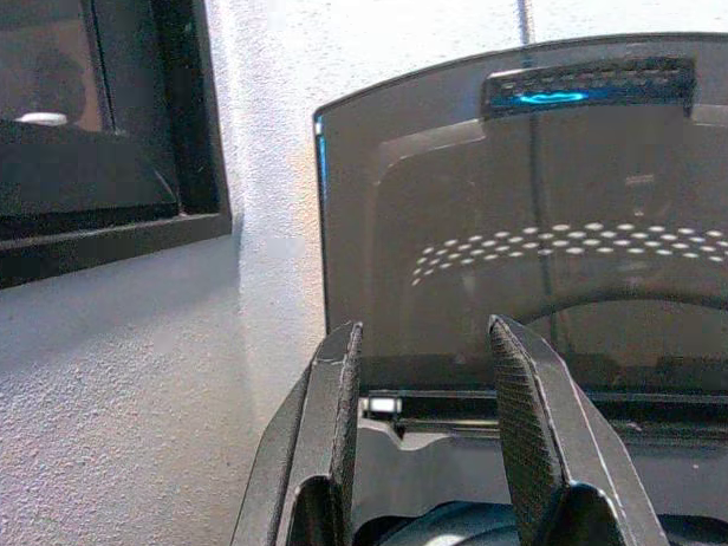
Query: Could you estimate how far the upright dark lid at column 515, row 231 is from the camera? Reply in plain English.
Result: Looking through the camera, the upright dark lid at column 515, row 231 is about 397 mm away.
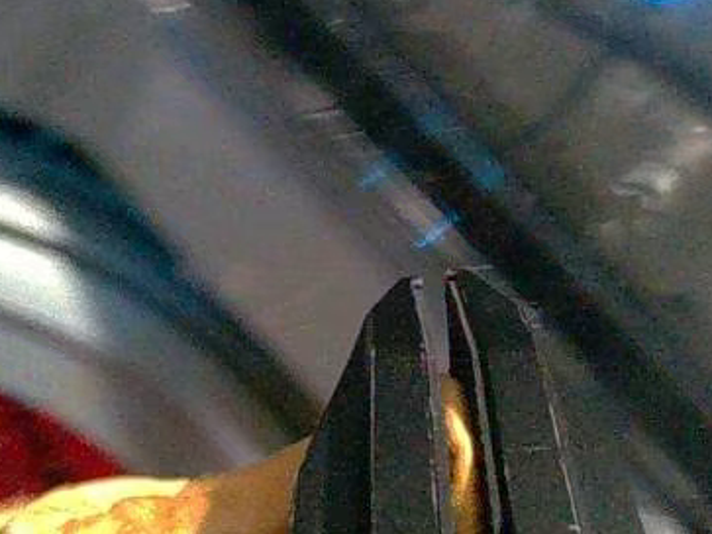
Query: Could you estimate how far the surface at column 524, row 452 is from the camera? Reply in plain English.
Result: Looking through the camera, the surface at column 524, row 452 is about 76 mm away.
